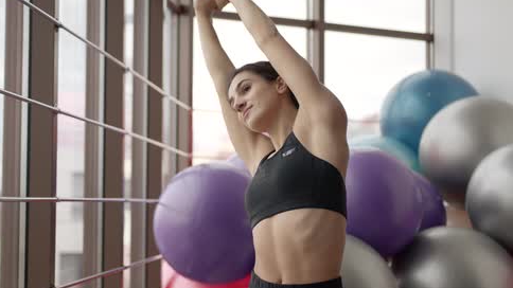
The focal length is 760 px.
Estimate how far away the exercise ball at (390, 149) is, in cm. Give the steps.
Edges: (348, 139), (418, 164)
Actual span ~ 37.3 cm
Apparent span = sqrt((418 - 348)**2 + (164 - 139)**2) = 74 px
Distance from the camera = focal length * actual span / apparent span = 760 * 37.3 / 74 = 383.1 cm
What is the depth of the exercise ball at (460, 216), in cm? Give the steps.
Edges: (446, 224), (471, 224)
Actual span ~ 12.2 cm
Apparent span = 471 - 446 = 25 px
Distance from the camera = focal length * actual span / apparent span = 760 * 12.2 / 25 = 370.9 cm
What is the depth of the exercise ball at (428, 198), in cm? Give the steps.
Edges: (417, 172), (422, 230)
Actual span ~ 23.5 cm
Apparent span = sqrt((422 - 417)**2 + (230 - 172)**2) = 58 px
Distance from the camera = focal length * actual span / apparent span = 760 * 23.5 / 58 = 307.9 cm
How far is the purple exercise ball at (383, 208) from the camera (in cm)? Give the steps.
Edges: (383, 151), (383, 256)
Actual span ~ 34.8 cm
Apparent span = 256 - 151 = 105 px
Distance from the camera = focal length * actual span / apparent span = 760 * 34.8 / 105 = 251.9 cm
